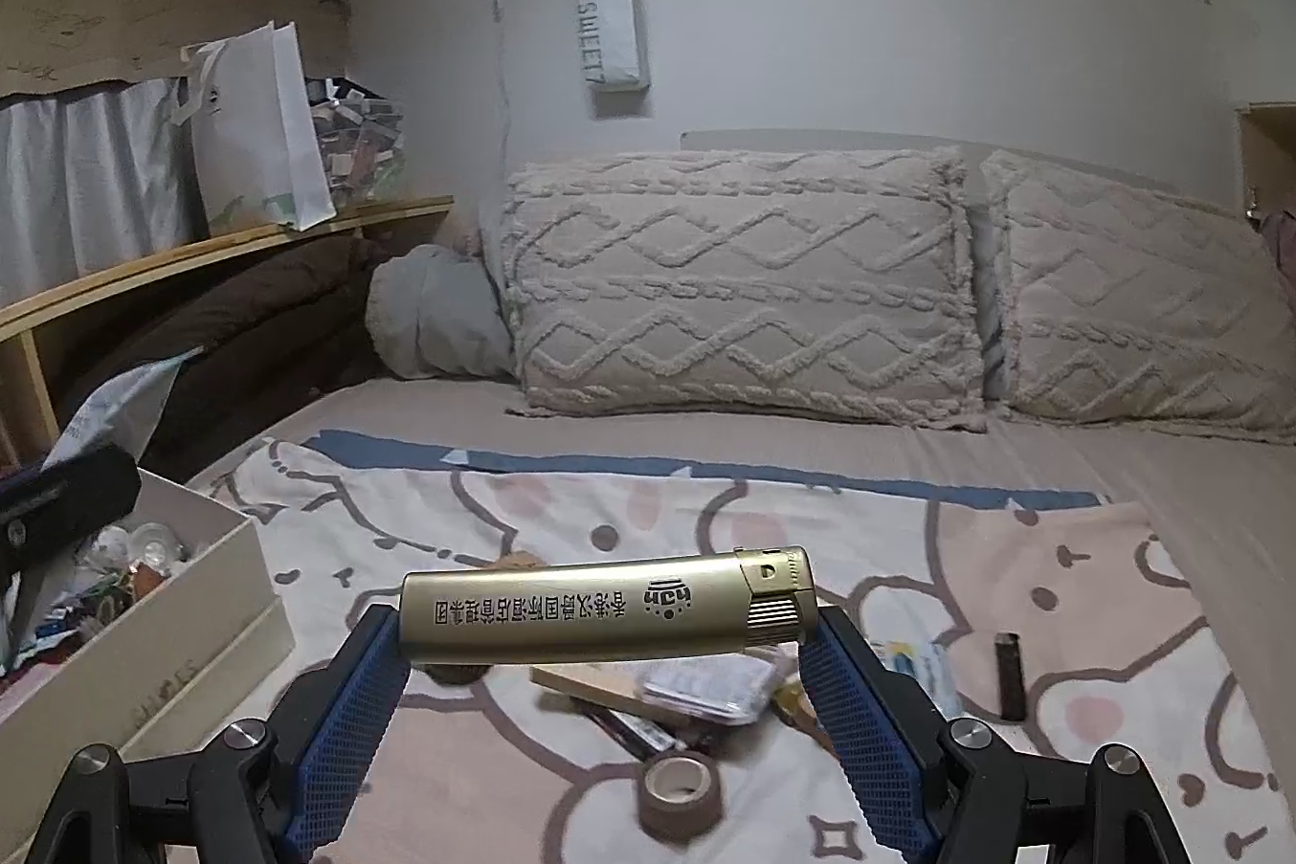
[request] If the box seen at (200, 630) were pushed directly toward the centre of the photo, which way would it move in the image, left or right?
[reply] right
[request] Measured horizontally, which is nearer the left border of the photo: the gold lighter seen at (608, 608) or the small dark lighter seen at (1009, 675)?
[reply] the gold lighter
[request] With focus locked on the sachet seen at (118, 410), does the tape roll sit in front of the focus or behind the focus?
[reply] behind the focus
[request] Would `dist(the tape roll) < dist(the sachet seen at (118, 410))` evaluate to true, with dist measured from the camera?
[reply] no
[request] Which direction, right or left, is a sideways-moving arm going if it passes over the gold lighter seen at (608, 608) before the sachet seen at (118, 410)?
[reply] left
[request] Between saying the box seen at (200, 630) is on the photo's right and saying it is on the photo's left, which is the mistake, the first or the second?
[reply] the first
